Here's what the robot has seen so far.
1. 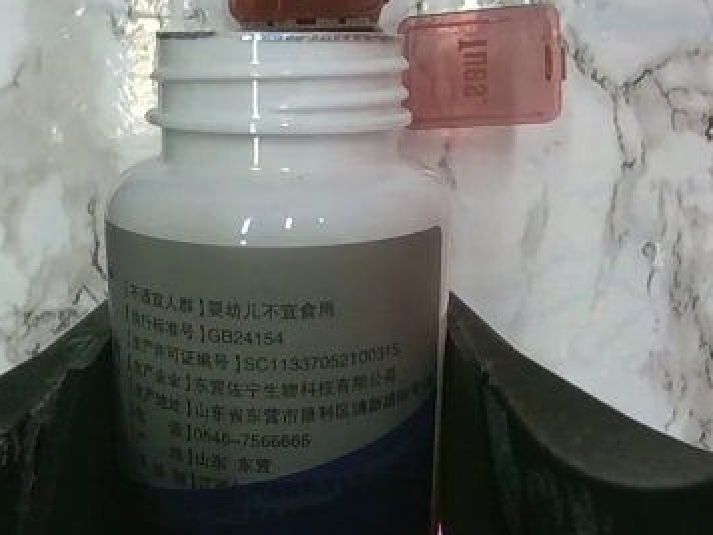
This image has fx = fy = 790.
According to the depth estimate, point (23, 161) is 213 millimeters from the camera.
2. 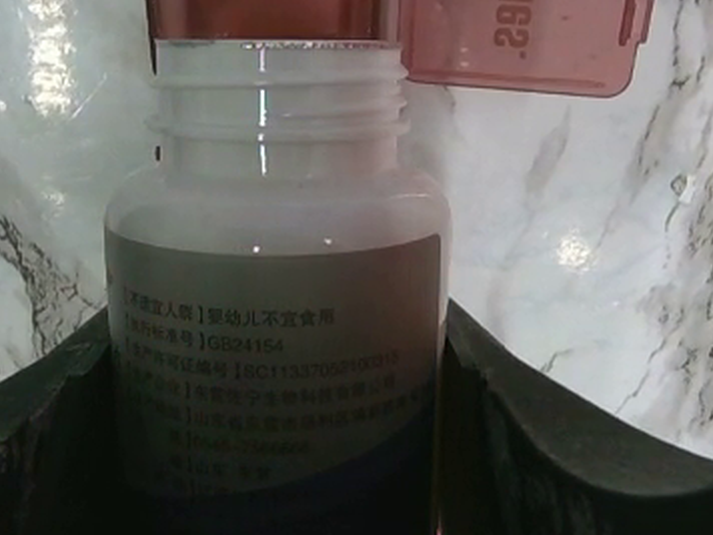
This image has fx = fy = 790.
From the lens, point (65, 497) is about 95 millimeters away.
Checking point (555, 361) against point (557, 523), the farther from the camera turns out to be point (555, 361).
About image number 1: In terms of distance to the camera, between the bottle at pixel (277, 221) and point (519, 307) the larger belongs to point (519, 307).
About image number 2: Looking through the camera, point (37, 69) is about 148 millimeters away.
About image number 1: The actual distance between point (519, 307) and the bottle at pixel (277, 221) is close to 134 millimeters.
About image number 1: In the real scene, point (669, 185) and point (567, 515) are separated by 169 millimeters, point to point.
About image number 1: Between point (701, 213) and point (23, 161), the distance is 187 millimeters.
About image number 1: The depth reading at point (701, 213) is 217 millimeters.
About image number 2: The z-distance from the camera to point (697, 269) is 190 millimeters.
